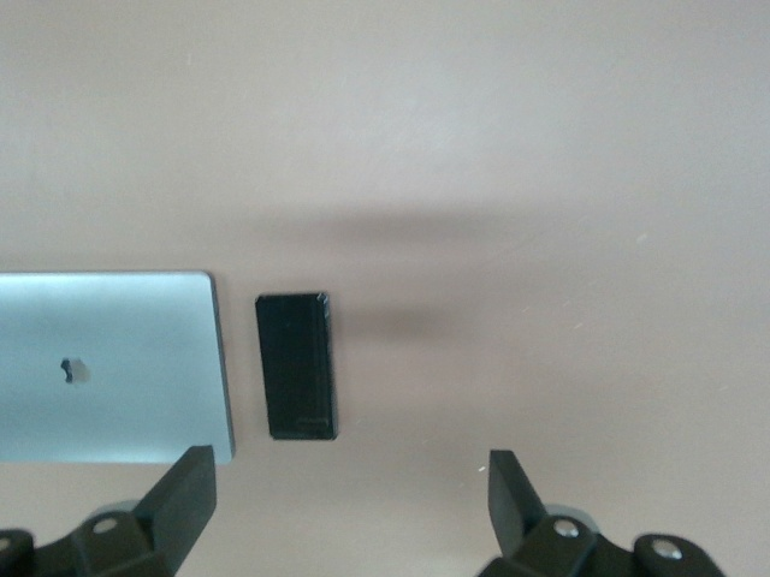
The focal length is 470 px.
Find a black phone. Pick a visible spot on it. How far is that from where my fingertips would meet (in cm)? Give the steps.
Where the fingertips would meet: pixel (357, 459), depth ≈ 16.4 cm
Black phone: pixel (292, 321), depth ≈ 45.8 cm
Ahead = object depth - fingertip depth = 45.8 - 16.4 = 29.4 cm
Right of the fingertips ≈ -8.3 cm
Down from the fingertips ≈ -2.9 cm
Total distance = sqrt(ahead^2 + right^2 + down^2) = sqrt(29.4^2 + (-8.3)^2 + (-2.9)^2) = 30.7 cm
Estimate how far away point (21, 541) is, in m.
0.105
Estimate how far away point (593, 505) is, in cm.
50.3
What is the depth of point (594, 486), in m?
0.497
